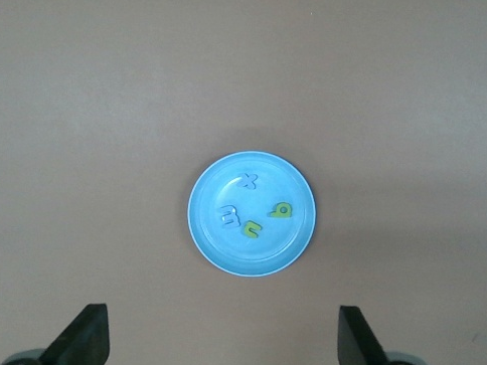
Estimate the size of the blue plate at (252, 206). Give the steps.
True size ≈ 19.9 cm
Edge pixels: (188, 213), (315, 213)
Size in the image = 315 − 188 = 127 px
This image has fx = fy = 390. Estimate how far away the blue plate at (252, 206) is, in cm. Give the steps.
Distance from the camera = focal length × true size ÷ size in the image = 390 × 19.9 ÷ 127 = 61.1 cm
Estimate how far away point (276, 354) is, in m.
0.659
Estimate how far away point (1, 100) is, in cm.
61.9
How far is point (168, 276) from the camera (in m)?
0.646
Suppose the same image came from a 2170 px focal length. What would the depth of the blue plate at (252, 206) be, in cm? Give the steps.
Distance from the camera = focal length × true size ÷ size in the image = 2170 × 19.9 ÷ 127 = 340.0 cm
